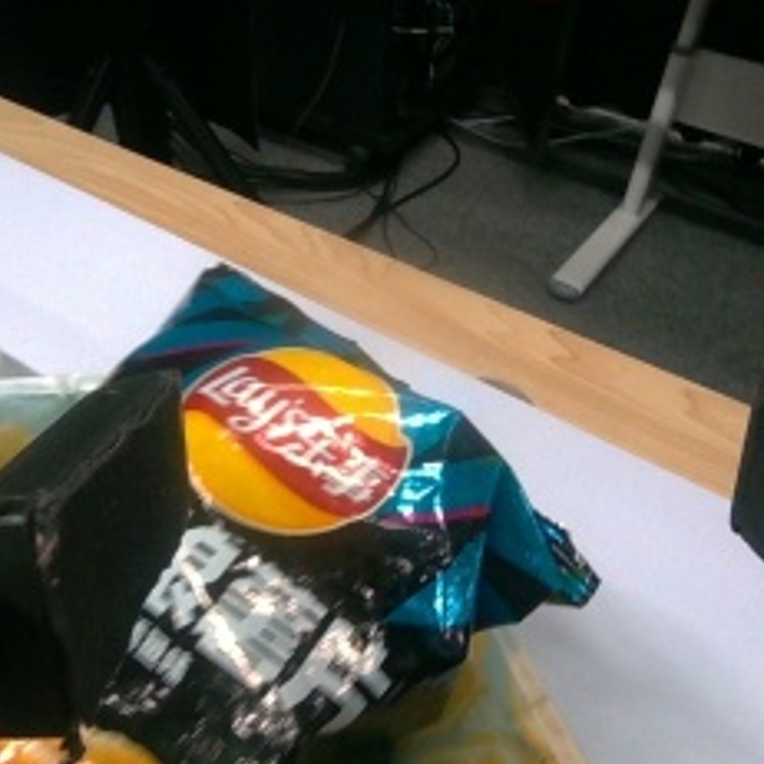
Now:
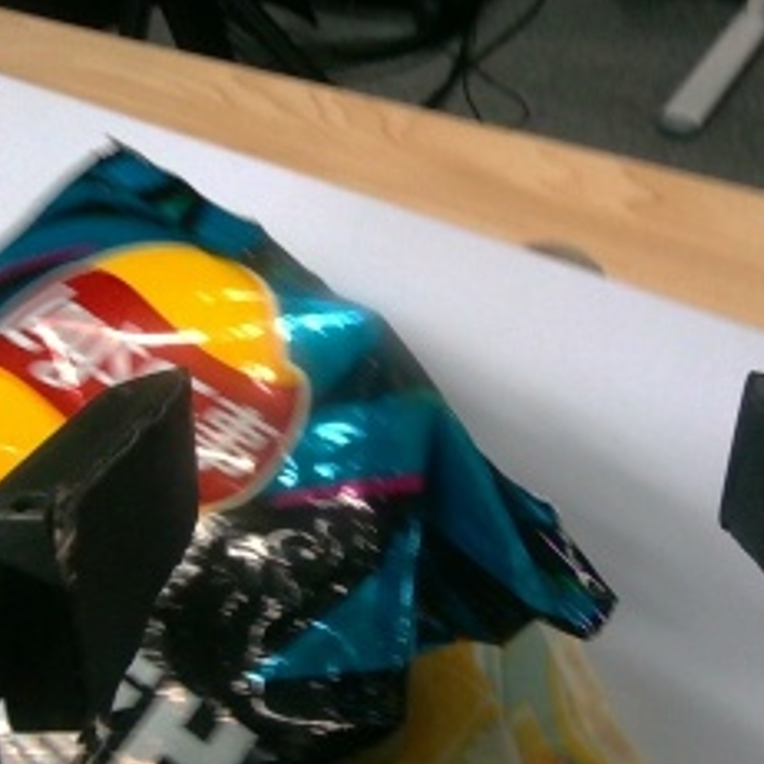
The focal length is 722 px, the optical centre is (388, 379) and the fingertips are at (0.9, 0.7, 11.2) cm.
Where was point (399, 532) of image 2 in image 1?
[470, 542]
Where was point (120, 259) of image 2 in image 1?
[274, 352]
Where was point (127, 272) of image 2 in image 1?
[287, 363]
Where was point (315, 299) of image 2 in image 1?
[415, 397]
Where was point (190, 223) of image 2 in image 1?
[294, 332]
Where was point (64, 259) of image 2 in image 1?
[227, 347]
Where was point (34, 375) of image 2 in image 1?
[231, 424]
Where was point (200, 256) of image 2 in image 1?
[337, 359]
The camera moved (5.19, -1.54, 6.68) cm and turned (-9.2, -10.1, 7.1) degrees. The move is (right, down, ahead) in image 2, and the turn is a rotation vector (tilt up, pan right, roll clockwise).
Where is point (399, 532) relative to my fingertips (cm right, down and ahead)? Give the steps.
Match in image 1: (470, 542)
Lens distortion: small
Without the rotation = (470, 542) rotated by (9.2, 10.1, -7.1) degrees = (613, 408)
Disparity in x = 613 - 399 = 214 px
Pixels from centre = 613 - 388 = 225 px
Depth = (focal length * move right - pixels from centre * move ahead) / disparity = (722 * 5.19 - 225 * 6.68) / 214 = (3747.18 - 1503) / 214 = 2244.18 / 214 = 10.5 cm
Right of the camera = (x - centre x) * depth / focal length = (399 - 388) * 10.5 / 722 = 0.2 cm
Down from the camera = (y - centre y) * depth / focal length = (532 - 379) * 10.5 / 722 = 2.2 cm
From the fingertips = (right, down, depth) - fingertips = (0.2, 2.2, 10.5) - (0.9, 0.7, 11.2) = (-0.7, 1.5, -0.7) cm
Is that point where the fingertips would close? maybe
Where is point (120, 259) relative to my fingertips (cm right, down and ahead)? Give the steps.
Match in image 1: (274, 352)
Lens distortion: small
Without the rotation = (274, 352) rotated by (9.2, 10.1, -7.1) degrees = (392, 242)
Disparity in x = 392 - 120 = 272 px
Pixels from centre = 392 - 388 = 4 px
Depth = (focal length * move right - pixels from centre * move ahead) / disparity = (722 * 5.19 - 4 * 6.68) / 272 = (3747.18 - 26.72) / 272 = 3720.46 / 272 = 13.7 cm
Right of the camera = (x - centre x) * depth / focal length = (120 - 388) * 13.7 / 722 = -5.1 cm
Down from the camera = (y - centre y) * depth / focal length = (259 - 379) * 13.7 / 722 = -2.3 cm
From the fingertips = (right, down, depth) - fingertips = (-5.1, -2.3, 13.7) - (0.9, 0.7, 11.2) = (-6.0, -3.0, 2.5) cm
Is that point where the fingertips would close? no
